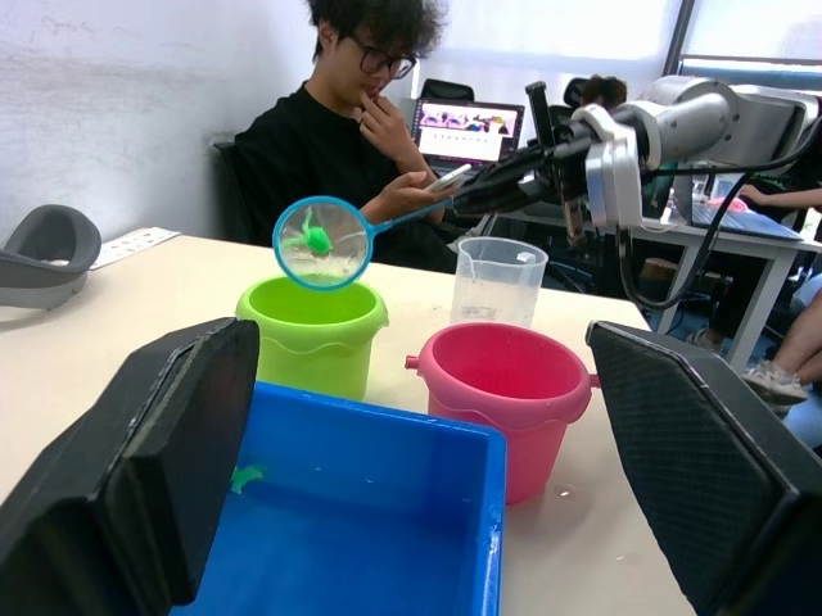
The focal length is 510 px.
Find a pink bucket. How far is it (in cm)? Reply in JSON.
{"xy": [509, 379], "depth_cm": 35.1}
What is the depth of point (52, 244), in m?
0.565
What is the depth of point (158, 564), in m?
0.060
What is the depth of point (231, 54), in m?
0.941
